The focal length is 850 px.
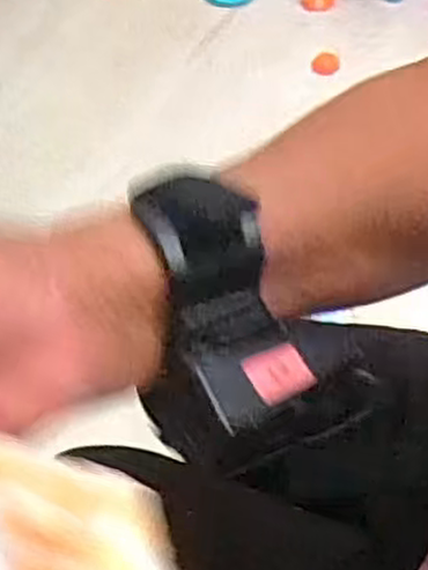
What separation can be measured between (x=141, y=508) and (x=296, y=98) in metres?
1.258

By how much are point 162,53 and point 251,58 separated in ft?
0.464

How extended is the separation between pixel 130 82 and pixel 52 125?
143 mm

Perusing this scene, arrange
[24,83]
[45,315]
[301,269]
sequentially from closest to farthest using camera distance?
[45,315] → [301,269] → [24,83]

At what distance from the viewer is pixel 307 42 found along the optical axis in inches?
54.36

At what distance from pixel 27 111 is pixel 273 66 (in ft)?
1.309

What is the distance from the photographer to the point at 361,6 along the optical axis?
4.472 feet

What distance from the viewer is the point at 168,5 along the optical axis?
1.402 m

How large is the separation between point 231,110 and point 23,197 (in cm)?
36.7

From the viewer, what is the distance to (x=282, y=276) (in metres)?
0.291

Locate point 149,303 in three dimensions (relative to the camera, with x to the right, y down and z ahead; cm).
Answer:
(-2.0, 0.6, 26.4)

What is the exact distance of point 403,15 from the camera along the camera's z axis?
134.0cm

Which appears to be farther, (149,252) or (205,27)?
(205,27)

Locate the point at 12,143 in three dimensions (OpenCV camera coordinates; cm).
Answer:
(-32.9, -22.8, 139.7)

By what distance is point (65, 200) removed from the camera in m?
1.423

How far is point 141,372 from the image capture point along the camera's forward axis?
0.879 feet

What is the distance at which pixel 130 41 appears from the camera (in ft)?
4.588

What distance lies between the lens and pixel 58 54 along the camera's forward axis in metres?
1.384

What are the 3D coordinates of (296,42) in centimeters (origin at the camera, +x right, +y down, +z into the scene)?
(12.5, -37.2, 137.9)

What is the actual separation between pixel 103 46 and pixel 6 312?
4.010 feet

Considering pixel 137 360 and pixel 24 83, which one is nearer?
pixel 137 360

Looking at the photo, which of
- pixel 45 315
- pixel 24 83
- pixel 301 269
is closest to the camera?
pixel 45 315
